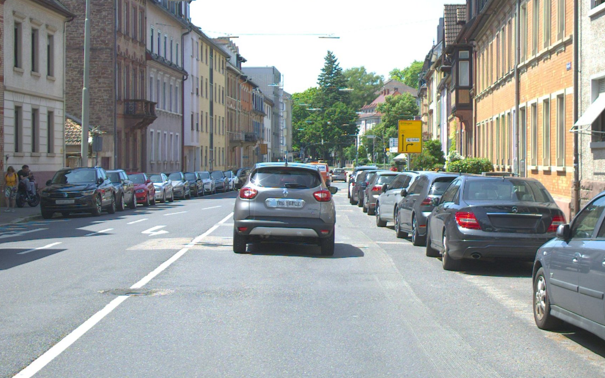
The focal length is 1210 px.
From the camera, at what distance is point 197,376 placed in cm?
877

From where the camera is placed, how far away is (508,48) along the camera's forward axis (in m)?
48.5

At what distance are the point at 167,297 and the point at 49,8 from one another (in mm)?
37904

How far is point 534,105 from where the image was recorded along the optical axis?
39337 millimetres

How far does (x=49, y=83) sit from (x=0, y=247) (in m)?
27.9

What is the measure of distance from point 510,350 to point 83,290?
6.09m

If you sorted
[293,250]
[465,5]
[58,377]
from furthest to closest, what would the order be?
[465,5] → [293,250] → [58,377]

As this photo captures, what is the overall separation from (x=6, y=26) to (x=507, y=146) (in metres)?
20.0

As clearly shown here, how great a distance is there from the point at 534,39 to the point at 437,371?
31.3 m

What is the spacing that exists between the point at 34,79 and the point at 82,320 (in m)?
37.0

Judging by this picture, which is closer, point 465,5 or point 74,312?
point 74,312

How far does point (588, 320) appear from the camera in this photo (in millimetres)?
10117

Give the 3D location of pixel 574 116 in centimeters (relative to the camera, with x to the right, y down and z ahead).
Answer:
(718, -191, 3205)

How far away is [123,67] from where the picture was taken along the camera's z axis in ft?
209

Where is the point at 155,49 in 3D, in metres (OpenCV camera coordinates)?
(-8.79, -8.32, 72.45)

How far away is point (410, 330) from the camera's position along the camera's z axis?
11370 mm

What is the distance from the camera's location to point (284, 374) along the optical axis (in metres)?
8.83

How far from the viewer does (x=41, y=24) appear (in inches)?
1904

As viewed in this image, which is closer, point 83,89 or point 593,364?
point 593,364

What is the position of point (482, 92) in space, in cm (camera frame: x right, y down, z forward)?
(922, -491, 6227)

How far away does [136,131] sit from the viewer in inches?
2665

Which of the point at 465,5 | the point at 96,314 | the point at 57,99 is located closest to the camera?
the point at 96,314
